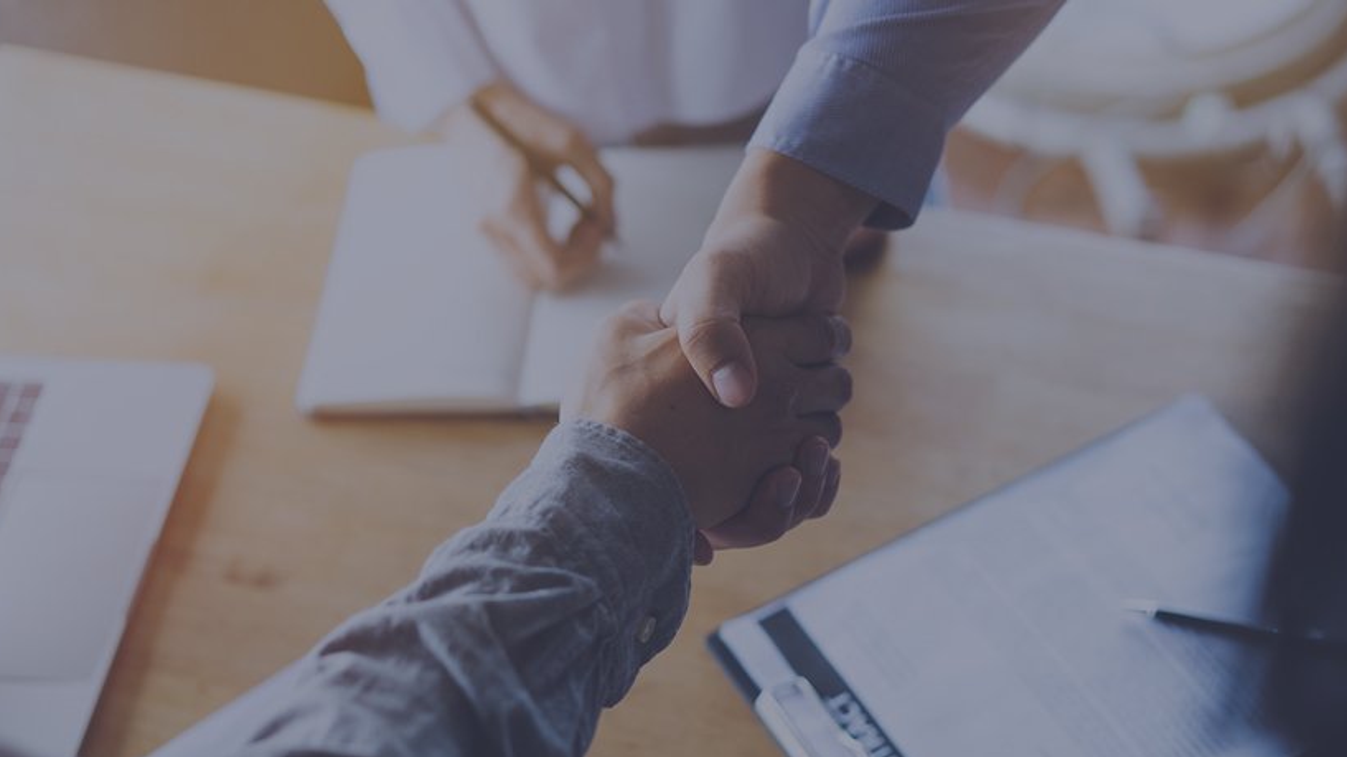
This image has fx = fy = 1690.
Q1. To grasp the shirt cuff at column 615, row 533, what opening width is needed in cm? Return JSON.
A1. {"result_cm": 10.7}

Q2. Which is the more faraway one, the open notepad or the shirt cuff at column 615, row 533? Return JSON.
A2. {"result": "open notepad"}

